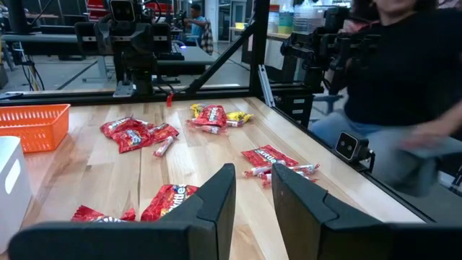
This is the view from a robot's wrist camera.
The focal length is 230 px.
Q: How far is it, along the gripper's heading, from the fingertips to the red sweet at (132, 139)?
A: Approx. 327 mm.
Q: What's the image-vertical offset of the white bin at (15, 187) from the gripper's line in the wrist camera?
A: 96 mm down.
Q: the depth at the white bin?
A: Approx. 268 mm.
Q: Tell me whether the red candy packet at (174, 194) is above or below the gripper axis in the wrist view, and how far.
A: 137 mm down.
Q: In the left-right direction, how far is the red sweet at (132, 139) from the fingers?
A: 208 mm to the left.
Q: tcp to the red candy packet at (174, 194) along the approach axis, how far
A: Approx. 179 mm.
Q: what sideways move puts the gripper in line with the red candy packet at (174, 194)?
A: 92 mm to the left.
